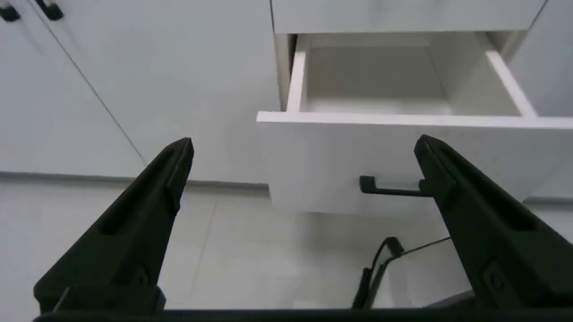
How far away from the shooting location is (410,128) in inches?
12.69

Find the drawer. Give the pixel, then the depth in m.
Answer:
(304, 152), 0.371 m

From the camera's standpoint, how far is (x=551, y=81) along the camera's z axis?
1.561ft

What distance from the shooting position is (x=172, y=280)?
2.475 ft

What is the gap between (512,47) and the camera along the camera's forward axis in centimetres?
43.9

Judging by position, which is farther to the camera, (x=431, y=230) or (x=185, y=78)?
(x=431, y=230)

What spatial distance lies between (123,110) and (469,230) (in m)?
0.688

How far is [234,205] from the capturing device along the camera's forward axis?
86.7cm

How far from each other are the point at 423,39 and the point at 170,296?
0.889 metres

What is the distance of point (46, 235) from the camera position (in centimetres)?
84.6

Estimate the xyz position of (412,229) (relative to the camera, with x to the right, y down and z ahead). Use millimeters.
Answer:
(349, 167, 794)

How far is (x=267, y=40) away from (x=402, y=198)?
1.084 feet

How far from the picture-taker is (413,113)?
571 millimetres

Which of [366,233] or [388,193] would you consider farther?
[366,233]

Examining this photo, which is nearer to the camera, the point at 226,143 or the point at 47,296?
the point at 47,296

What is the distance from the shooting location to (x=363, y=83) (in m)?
0.637

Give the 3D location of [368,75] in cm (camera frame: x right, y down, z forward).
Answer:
(18.9, -21.1, 65.5)

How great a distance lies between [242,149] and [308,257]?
33.2 cm
